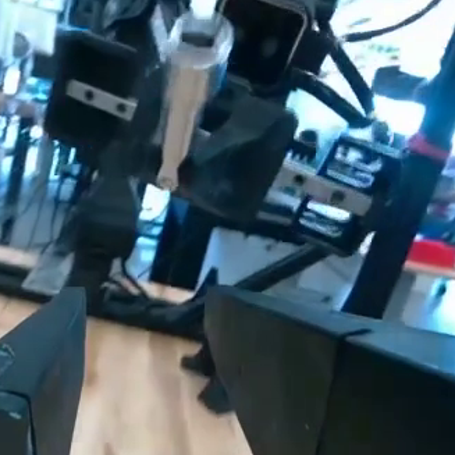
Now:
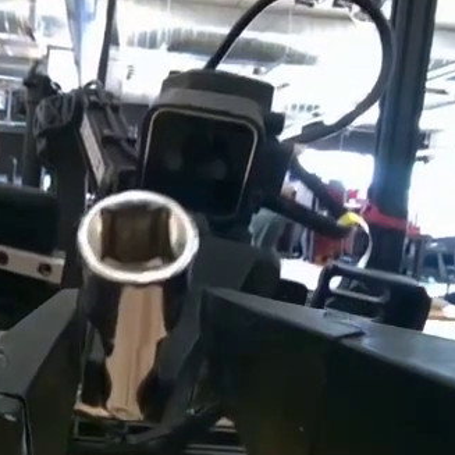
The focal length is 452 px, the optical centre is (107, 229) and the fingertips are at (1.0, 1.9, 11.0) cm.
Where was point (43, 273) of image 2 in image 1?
[120, 111]
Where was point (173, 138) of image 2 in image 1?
[239, 15]
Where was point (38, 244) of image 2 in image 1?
[118, 89]
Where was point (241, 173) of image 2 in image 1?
[287, 52]
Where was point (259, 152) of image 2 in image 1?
[306, 36]
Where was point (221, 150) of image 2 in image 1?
[276, 33]
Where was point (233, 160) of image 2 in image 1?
[283, 41]
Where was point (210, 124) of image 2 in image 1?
[270, 9]
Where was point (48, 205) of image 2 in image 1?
[128, 57]
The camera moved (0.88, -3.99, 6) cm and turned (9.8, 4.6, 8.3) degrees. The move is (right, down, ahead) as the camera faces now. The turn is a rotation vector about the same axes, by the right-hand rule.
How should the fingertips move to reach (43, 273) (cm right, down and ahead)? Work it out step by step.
In image 1: (120, 111)
Lens distortion: small
Corrected for the turn = (120, 111) rotated by (-9.8, -4.6, -8.3) degrees = (73, 192)
Shift in y = 192 − 273 = -81 px
Pixels from centre = 192 − 229 = -37 px
Depth = (focal length × move down − pixels from centre × move ahead) / shift = (452 × (-3.99) − (-37) × 6) / (-81) = (-1803.48 − (-222)) / (-81) = -1581.48 / (-81) = 19.5 cm
Right of the camera = (x − centre x) × depth / focal length = (43 − 107) × 19.5 / 452 = -2.8 cm
Down from the camera = (y − centre y) × depth / focal length = (273 − 229) × 19.5 / 452 = 1.9 cm
From the fingertips = (right, down, depth) − fingertips = (-2.8, 1.9, 19.5) − (1.0, 1.9, 11.0) = (-3.8, 0.0, 8.5) cm
Between the fingers? no
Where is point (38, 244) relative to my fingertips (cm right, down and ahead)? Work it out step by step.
In image 1: (118, 89)
Lens distortion: small
Corrected for the turn = (118, 89) rotated by (-9.8, -4.6, -8.3) degrees = (68, 172)
Shift in y = 172 − 244 = -72 px
Pixels from centre = 172 − 229 = -57 px
Depth = (focal length × move down − pixels from centre × move ahead) / shift = (452 × (-3.99) − (-57) × 6) / (-72) = (-1803.48 − (-342)) / (-72) = -1461.48 / (-72) = 20.3 cm
Right of the camera = (x − centre x) × depth / focal length = (38 − 107) × 20.3 / 452 = -3.1 cm
Down from the camera = (y − centre y) × depth / focal length = (244 − 229) × 20.3 / 452 = 0.7 cm
From the fingertips = (right, down, depth) − fingertips = (-3.1, 0.7, 20.3) − (1.0, 1.9, 11.0) = (-4.1, -1.2, 9.3) cm
Between the fingers? no
